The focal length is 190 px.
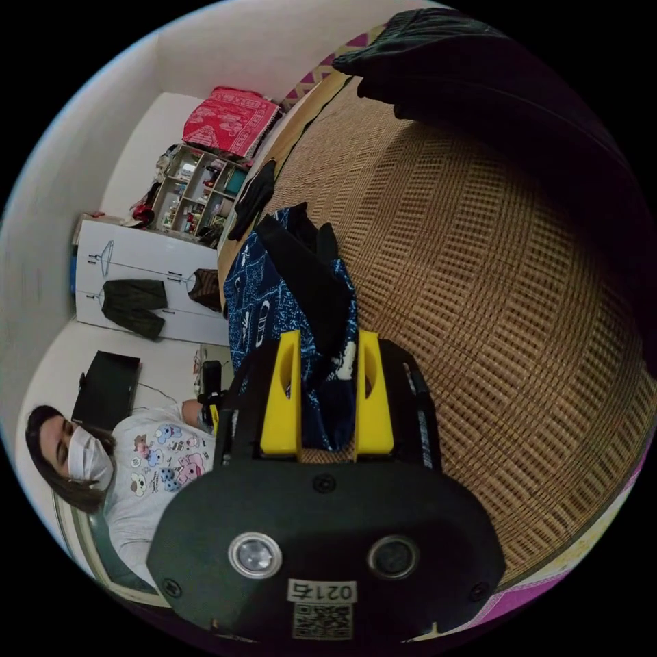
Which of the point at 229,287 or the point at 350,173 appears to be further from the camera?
the point at 229,287

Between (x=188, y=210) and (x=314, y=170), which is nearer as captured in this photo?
(x=314, y=170)

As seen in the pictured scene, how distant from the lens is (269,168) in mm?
605

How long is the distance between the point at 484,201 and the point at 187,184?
3.248 meters

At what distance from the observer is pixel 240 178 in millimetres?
2064

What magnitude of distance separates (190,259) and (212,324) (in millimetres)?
1004

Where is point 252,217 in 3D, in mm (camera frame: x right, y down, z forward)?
(-289, -431, 622)

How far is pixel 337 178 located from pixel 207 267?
254.6 centimetres

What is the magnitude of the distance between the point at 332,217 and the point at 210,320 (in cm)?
286.3

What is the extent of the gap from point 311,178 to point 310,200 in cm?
8.0

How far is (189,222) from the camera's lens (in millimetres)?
2069

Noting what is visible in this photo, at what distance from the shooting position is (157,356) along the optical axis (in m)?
1.859

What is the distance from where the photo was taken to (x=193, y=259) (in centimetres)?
199.3

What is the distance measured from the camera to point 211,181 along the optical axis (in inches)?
75.97

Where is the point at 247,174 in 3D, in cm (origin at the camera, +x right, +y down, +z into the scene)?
(-115.2, -220.5, 203.3)

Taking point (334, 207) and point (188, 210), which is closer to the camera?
point (334, 207)

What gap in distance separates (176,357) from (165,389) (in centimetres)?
60.0

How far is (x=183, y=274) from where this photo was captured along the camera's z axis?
2.017 meters

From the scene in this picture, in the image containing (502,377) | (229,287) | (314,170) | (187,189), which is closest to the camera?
(502,377)

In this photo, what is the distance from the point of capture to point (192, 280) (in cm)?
211.9

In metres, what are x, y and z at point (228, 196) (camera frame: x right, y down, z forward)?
(-1.432, -1.917, 2.118)

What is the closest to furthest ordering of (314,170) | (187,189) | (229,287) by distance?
(314,170), (229,287), (187,189)

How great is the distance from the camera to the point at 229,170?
195.7 cm
